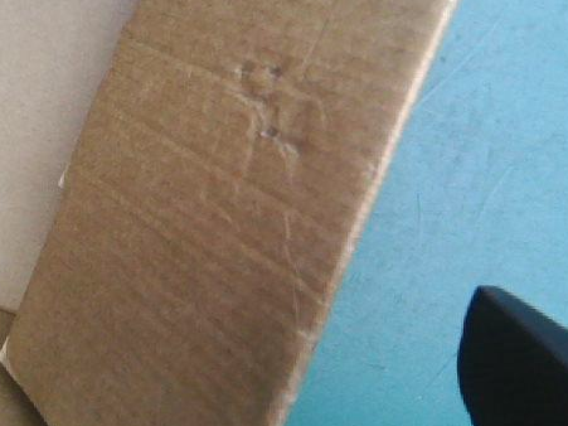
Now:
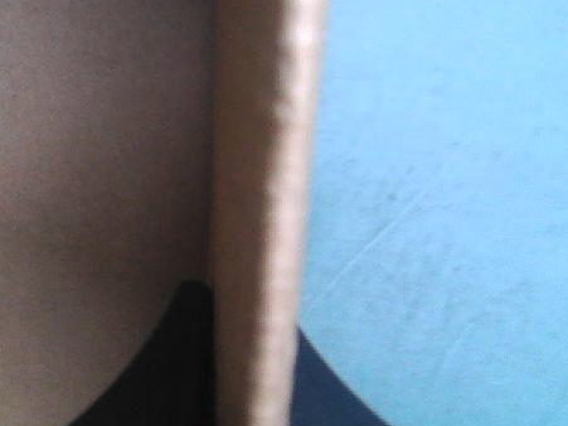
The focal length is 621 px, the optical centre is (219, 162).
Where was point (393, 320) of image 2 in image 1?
[444, 162]
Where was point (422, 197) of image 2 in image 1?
[470, 60]
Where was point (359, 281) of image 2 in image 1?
[416, 129]
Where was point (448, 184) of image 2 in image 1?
[492, 50]
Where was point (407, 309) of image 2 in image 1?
[456, 153]
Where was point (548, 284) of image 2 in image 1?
out of view
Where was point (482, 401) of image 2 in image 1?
[521, 233]
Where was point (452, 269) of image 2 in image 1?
[495, 120]
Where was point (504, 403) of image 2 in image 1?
[540, 236]
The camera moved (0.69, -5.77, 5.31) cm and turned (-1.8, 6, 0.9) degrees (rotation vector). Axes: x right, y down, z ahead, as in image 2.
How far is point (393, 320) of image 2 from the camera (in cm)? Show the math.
Same point in image 1: (444, 162)
Lens distortion: small
Corrected for the turn = (444, 162) rotated by (1.8, -6, -0.9) degrees = (373, 140)
Shift in y = 140 - 320 = -180 px
Pixels from centre = 140 - 162 = -22 px
Depth = (focal length · move down - pixels from centre · move ahead) / shift = (621 · (-5.77) - (-22) · 5.31) / (-180) = (-3583.17 - (-116.82)) / (-180) = -3466.35 / (-180) = 19.3 cm
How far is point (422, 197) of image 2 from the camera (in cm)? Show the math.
Same point in image 1: (470, 60)
Lens distortion: small
Corrected for the turn = (470, 60) rotated by (1.8, -6, -0.9) degrees = (397, 41)
Shift in y = 41 - 197 = -156 px
Pixels from centre = 41 - 162 = -121 px
Depth = (focal length · move down - pixels from centre · move ahead) / shift = (621 · (-5.77) - (-121) · 5.31) / (-156) = (-3583.17 - (-642.51)) / (-156) = -2940.66 / (-156) = 18.9 cm
